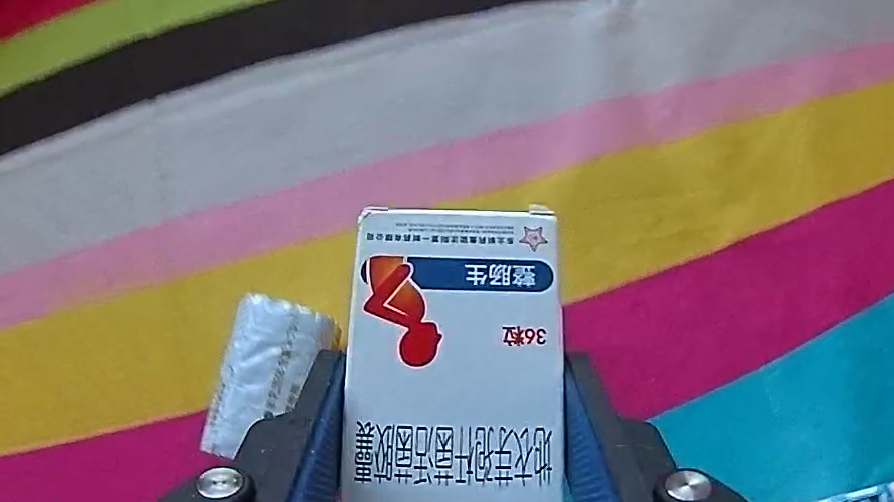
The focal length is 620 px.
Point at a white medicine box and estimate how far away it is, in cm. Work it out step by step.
Location: (450, 444)
Endpoints: (345, 381), (563, 381)
Size in the image = 563 − 345 = 218 px
Actual size ≈ 3.9 cm
Depth = focal length × actual size / size in the image = 620 × 3.9 / 218 = 11.1 cm
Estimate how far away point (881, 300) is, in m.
0.17
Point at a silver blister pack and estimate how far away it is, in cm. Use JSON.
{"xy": [265, 373], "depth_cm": 14.2}
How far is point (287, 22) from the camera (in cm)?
23.7
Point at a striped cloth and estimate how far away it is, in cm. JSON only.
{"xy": [359, 35], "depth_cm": 23.3}
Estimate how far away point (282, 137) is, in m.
0.21
